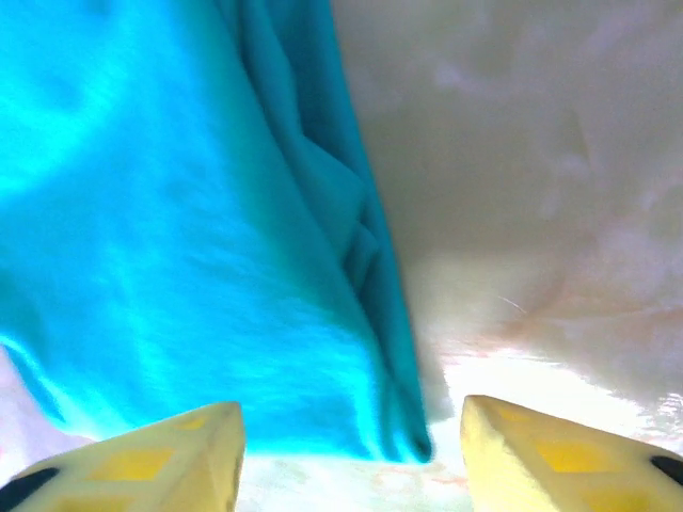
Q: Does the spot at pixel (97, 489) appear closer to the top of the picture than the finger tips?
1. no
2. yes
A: 1
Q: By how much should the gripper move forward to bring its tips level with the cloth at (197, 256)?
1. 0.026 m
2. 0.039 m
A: 1
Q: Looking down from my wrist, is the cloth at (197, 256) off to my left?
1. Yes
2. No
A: 1
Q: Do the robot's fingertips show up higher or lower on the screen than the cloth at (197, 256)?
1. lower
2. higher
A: 1
